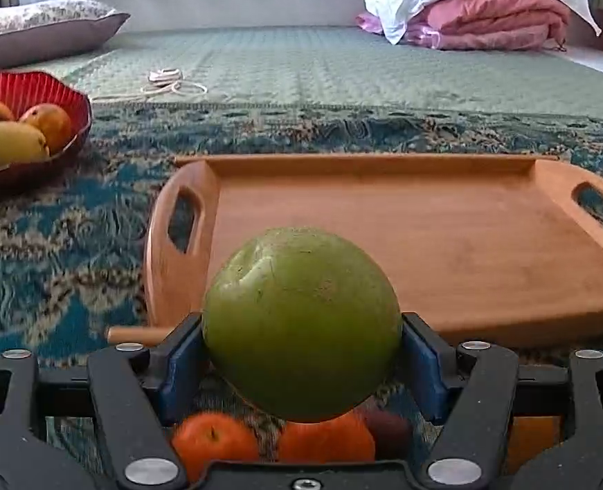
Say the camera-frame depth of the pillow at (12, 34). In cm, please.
110.8 cm

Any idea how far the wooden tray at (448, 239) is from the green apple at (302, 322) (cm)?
27.4 cm

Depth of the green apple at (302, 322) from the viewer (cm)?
12.2 cm

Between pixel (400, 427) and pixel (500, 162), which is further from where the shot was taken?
pixel (500, 162)

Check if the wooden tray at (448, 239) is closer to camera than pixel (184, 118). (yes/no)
yes

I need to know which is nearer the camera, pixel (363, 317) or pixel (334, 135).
pixel (363, 317)

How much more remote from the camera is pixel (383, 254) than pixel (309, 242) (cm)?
22.2 cm

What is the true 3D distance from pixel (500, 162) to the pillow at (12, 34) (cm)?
122.4 cm

